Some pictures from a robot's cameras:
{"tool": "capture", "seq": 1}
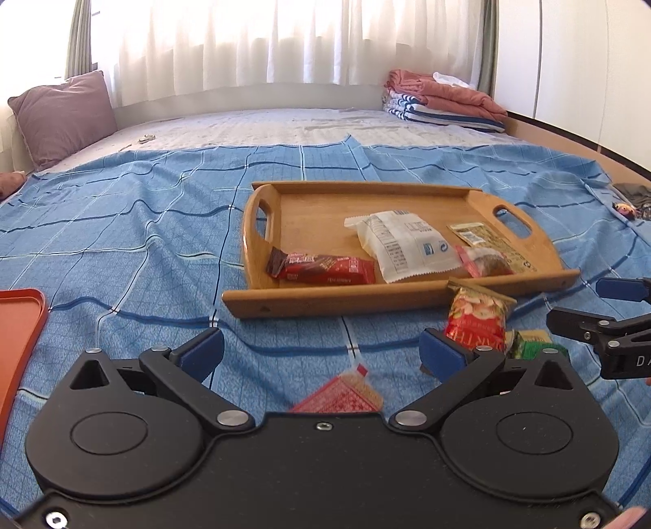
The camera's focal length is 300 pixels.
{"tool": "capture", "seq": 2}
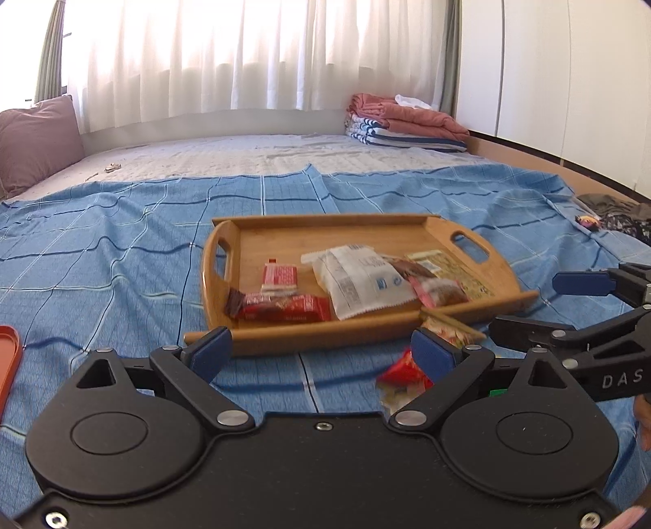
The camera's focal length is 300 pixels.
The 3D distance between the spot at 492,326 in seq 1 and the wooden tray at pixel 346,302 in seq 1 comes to 11.2 cm.
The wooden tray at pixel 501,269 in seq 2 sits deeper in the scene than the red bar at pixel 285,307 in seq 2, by 7.7 cm.
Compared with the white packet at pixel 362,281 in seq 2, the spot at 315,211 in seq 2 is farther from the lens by 24.9 cm.
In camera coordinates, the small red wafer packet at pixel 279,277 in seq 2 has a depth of 31.3 cm.
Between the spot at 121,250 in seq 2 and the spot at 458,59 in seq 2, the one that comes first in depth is the spot at 121,250 in seq 2.
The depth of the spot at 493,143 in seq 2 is 125.4 cm.
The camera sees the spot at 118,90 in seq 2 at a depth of 114.0 cm.
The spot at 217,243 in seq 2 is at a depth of 33.3 cm.
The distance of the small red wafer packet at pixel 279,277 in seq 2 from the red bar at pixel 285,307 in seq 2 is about 5.7 cm.
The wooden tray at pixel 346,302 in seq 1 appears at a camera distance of 23.2 cm.
